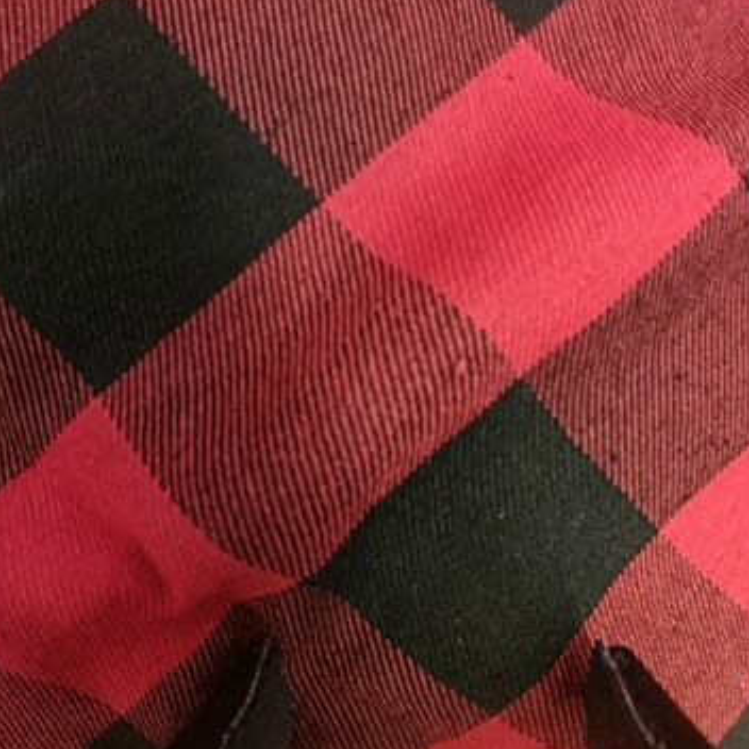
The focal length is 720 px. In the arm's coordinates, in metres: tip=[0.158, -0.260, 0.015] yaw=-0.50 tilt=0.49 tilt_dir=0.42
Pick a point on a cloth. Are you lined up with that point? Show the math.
Cloth: at (428, 239)
Spot straight below the gripper: (437, 685)
Gap right in the image ≈ 0.000 m
Gap up in the image ≈ 0.061 m
Image right, in the arm's axes = (cos(yaw), sin(yaw)) = (cos(-0.50), sin(-0.50)) = (0.878, -0.479)
Image up, in the arm's axes = (-sin(yaw), cos(yaw)) = (0.479, 0.878)
Move = gap right · image right + gap up · image up = 0.000 · (0.878, -0.479) + 0.061 · (0.479, 0.878) = (0.029, 0.054) m
Target = tip + move = (0.158, -0.260) + (0.029, 0.054) = (0.187, -0.206) m
Distance to move = √(0.029² + 0.054²) = 0.061 m
Lined up (within 0.02 m)? 0.061 ≥ 0.02, so no
